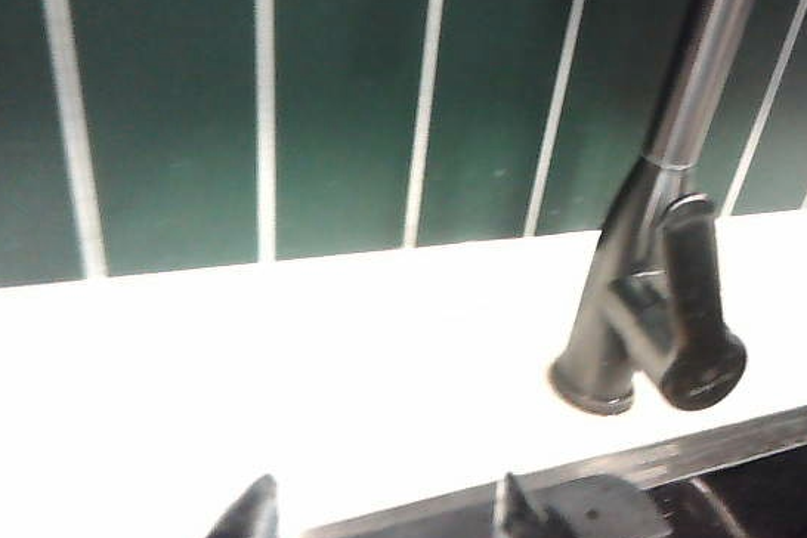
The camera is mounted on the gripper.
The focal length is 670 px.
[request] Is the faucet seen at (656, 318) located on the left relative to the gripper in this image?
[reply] nope
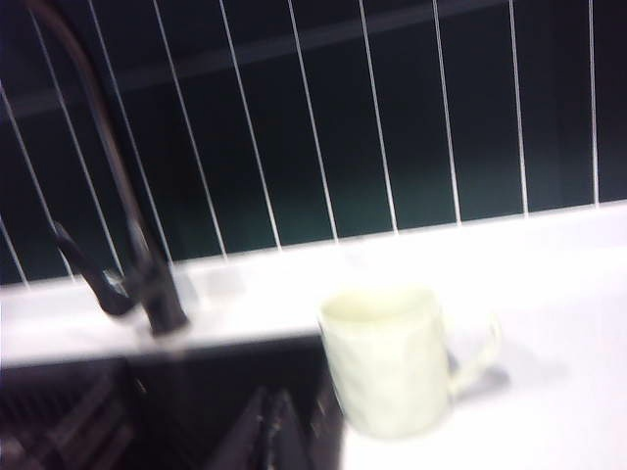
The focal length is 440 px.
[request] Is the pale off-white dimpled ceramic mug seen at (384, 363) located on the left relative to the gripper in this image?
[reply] nope
